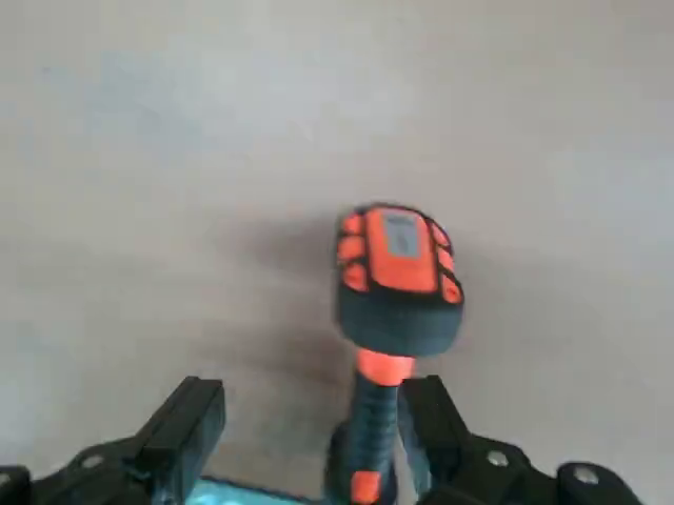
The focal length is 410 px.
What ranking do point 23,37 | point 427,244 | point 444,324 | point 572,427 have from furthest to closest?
point 572,427 → point 23,37 → point 427,244 → point 444,324

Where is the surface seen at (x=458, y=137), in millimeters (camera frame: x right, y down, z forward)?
(78, -79, 269)

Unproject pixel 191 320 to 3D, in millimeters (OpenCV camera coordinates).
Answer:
(-107, 46, 293)

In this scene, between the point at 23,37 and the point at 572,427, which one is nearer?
the point at 23,37

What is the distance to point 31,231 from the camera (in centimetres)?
28.0

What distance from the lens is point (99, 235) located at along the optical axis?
0.28 m

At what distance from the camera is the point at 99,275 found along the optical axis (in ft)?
0.94

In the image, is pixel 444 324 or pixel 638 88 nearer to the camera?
pixel 444 324

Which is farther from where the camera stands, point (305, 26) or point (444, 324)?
point (305, 26)

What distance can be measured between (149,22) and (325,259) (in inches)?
7.42

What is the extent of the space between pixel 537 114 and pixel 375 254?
152 mm

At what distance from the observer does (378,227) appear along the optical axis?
24.1 centimetres

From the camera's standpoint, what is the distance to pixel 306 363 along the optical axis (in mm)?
300

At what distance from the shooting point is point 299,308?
292mm

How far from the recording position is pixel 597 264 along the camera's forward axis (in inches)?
11.31

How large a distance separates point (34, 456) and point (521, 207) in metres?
0.41

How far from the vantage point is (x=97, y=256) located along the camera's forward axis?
0.929 feet

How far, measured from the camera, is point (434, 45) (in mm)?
258

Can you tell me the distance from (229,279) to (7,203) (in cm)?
15.8

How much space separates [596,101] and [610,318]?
15.3 centimetres

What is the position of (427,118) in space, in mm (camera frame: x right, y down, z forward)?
(57, -91, 267)

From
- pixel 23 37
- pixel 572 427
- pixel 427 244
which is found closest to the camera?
pixel 427 244

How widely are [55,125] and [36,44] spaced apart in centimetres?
4.9
